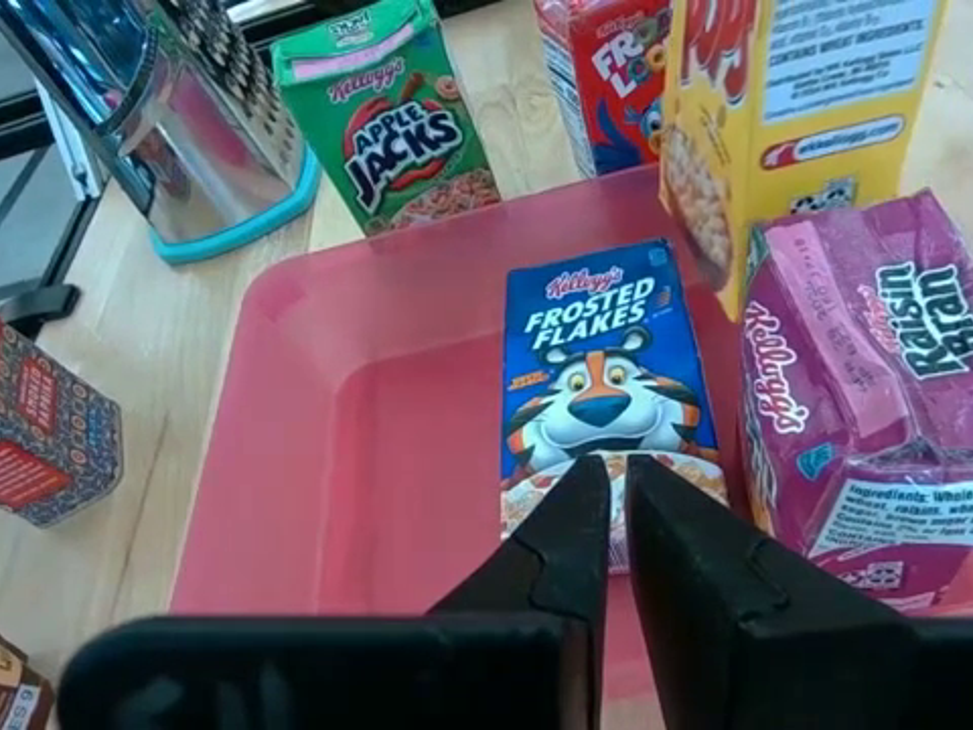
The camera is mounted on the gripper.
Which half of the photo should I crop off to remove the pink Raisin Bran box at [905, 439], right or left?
Right
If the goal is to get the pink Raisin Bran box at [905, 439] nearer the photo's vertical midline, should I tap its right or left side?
Right
